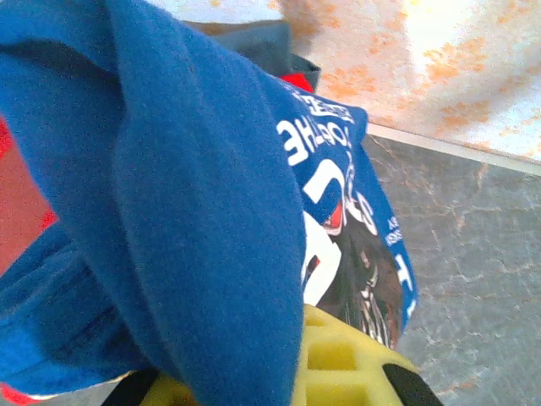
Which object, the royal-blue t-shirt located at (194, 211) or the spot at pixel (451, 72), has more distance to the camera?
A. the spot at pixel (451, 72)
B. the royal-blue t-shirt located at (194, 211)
A

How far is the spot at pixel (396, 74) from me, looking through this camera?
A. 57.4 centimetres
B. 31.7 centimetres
B

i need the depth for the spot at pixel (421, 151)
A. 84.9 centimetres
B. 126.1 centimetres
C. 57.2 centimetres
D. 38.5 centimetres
D

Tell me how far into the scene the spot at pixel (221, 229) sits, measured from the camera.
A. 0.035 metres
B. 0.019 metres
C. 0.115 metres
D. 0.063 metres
D

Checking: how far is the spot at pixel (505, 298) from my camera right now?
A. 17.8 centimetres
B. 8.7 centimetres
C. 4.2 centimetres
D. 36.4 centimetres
D

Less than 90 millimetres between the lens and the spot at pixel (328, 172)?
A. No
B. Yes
A

